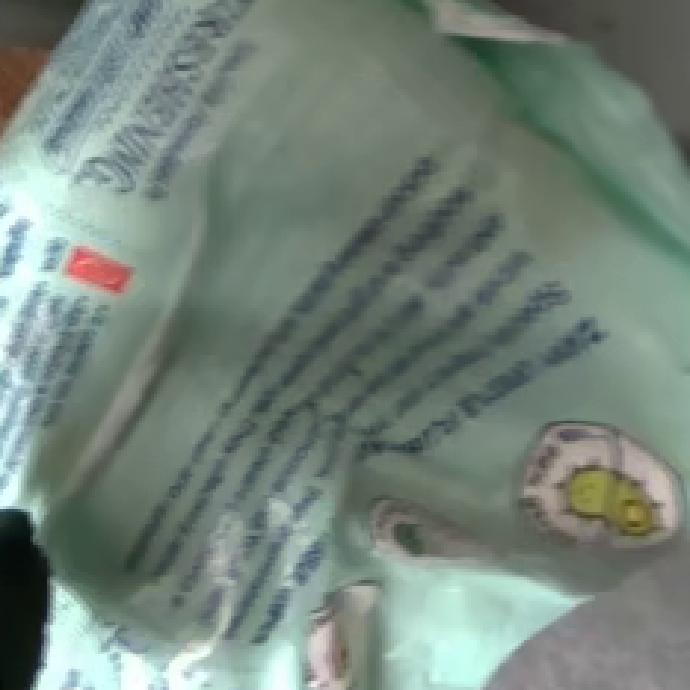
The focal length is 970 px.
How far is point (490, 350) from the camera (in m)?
0.078
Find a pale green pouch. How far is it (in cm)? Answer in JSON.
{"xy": [359, 345], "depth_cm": 8.1}
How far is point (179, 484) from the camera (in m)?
0.088
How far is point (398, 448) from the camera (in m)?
0.082
